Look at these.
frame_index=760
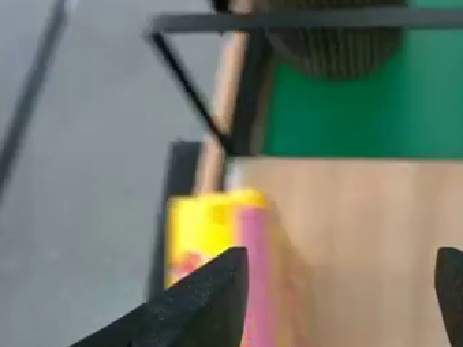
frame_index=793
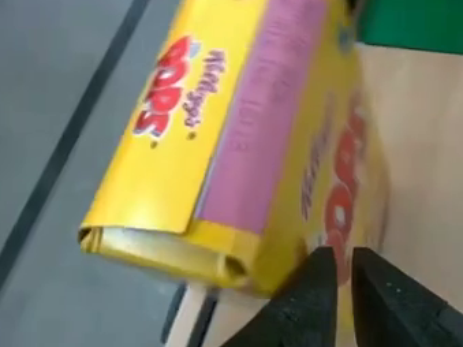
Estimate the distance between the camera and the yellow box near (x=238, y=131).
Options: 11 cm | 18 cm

11 cm

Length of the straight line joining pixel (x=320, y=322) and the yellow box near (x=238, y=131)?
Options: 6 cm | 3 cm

6 cm

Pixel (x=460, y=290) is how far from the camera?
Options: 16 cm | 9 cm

16 cm

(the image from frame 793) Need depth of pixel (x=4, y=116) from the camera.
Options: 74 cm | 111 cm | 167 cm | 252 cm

167 cm

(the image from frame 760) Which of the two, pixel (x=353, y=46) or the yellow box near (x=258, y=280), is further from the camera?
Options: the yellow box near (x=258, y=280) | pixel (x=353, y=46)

pixel (x=353, y=46)

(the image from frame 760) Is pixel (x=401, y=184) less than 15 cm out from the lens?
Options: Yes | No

No

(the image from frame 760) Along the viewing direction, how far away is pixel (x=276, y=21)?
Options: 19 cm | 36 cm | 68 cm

19 cm

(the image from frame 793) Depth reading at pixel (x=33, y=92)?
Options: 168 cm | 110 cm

168 cm

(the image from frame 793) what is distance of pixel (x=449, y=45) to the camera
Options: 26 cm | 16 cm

26 cm

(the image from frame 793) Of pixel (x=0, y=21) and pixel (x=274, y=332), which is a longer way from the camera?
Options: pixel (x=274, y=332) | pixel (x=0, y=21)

pixel (x=0, y=21)

